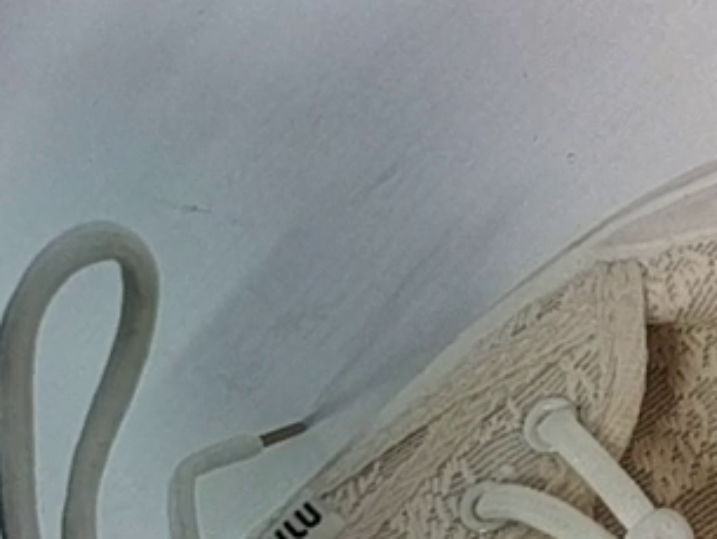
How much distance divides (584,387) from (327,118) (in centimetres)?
12.8

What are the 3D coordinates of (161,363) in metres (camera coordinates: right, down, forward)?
(-0.059, 0.028, 0.235)

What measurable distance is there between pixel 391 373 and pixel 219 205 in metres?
0.08

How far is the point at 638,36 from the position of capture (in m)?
0.18

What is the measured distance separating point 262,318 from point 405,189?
53 millimetres

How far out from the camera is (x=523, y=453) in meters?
0.12

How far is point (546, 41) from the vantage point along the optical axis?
194 mm

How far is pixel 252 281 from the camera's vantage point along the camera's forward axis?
0.22m

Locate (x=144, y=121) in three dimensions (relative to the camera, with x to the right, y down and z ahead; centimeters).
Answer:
(-7.2, -5.2, 26.8)

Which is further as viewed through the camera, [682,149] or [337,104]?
[337,104]

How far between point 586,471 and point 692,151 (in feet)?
0.30

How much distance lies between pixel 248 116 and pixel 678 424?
6.34 inches

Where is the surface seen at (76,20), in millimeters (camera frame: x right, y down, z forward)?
(-113, -106, 311)

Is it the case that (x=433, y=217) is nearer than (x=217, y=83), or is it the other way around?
(x=433, y=217)

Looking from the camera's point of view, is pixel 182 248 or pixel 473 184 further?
pixel 182 248

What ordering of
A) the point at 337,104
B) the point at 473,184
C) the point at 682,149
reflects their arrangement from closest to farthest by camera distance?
the point at 682,149 → the point at 473,184 → the point at 337,104

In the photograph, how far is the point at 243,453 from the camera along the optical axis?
0.21m

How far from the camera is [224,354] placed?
0.731ft

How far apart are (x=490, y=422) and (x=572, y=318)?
0.02m

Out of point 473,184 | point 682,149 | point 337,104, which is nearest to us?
point 682,149

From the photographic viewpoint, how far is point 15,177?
30.6 cm

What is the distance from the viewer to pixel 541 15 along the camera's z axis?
0.645 feet

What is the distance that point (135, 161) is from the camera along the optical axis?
0.872 ft
